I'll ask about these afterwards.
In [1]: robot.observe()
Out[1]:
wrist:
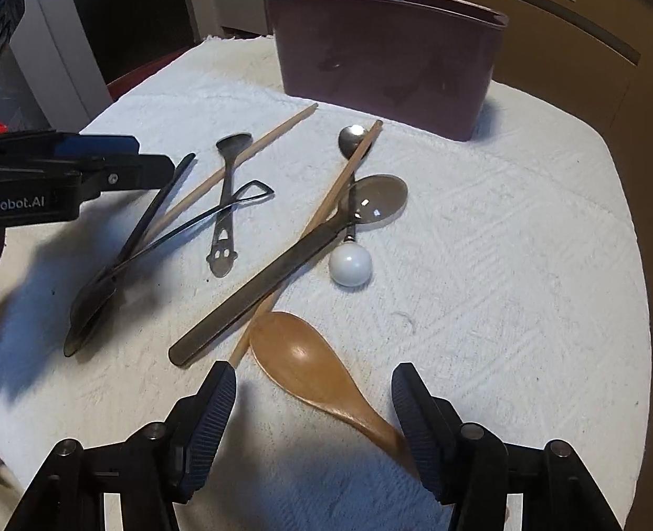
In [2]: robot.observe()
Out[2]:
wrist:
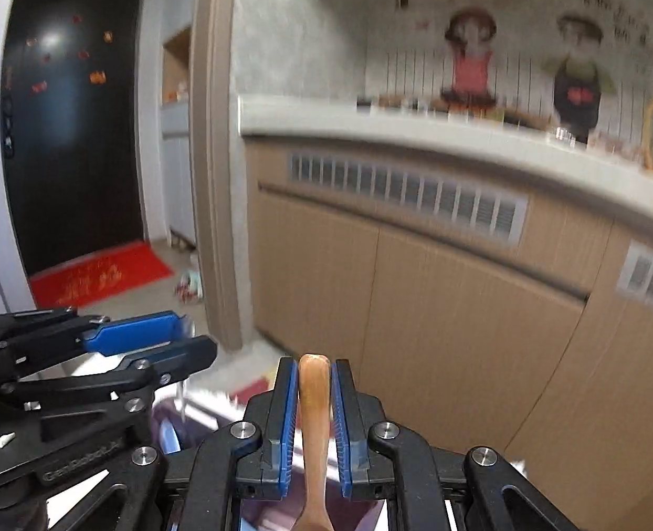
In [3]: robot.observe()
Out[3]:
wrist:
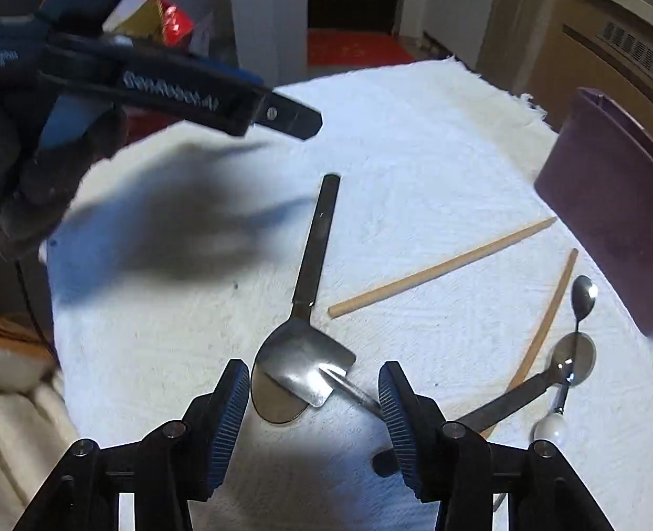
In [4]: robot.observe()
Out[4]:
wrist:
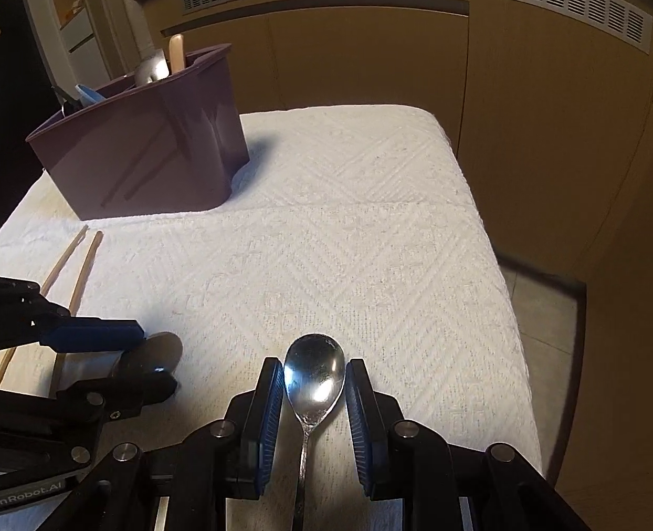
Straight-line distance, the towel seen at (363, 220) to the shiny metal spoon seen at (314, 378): 11.2 cm.
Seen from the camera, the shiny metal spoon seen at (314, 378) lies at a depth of 12.0 cm.
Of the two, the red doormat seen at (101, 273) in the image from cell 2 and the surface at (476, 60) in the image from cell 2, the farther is the red doormat seen at (101, 273) in the image from cell 2.
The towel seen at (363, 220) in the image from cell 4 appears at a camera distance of 20.1 cm.
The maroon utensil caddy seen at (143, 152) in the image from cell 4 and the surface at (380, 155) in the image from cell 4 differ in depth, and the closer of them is the maroon utensil caddy seen at (143, 152) in the image from cell 4.
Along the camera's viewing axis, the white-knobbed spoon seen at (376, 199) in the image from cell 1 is 19.1 cm out.
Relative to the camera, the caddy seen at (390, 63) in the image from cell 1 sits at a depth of 20.6 cm.
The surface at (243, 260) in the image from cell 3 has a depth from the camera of 18.7 cm.
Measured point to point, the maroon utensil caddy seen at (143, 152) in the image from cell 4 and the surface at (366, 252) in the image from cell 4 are 16.5 cm apart.
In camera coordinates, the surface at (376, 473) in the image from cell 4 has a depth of 6.6 cm.
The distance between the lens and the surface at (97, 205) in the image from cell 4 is 23.2 cm.
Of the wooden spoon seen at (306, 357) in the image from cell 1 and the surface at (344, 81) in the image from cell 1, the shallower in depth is the wooden spoon seen at (306, 357) in the image from cell 1.
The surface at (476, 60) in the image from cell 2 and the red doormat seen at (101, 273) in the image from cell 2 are 223.5 cm apart.
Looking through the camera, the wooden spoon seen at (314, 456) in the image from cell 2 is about 11.0 cm away.
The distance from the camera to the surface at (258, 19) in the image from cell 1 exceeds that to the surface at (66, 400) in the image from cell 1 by 128.2 cm.
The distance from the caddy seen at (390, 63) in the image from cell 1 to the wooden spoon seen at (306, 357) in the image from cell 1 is 21.3 cm.
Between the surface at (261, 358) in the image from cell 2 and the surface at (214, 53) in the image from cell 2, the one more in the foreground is the surface at (214, 53) in the image from cell 2.
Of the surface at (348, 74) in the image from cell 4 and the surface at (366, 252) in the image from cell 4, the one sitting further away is the surface at (348, 74) in the image from cell 4.
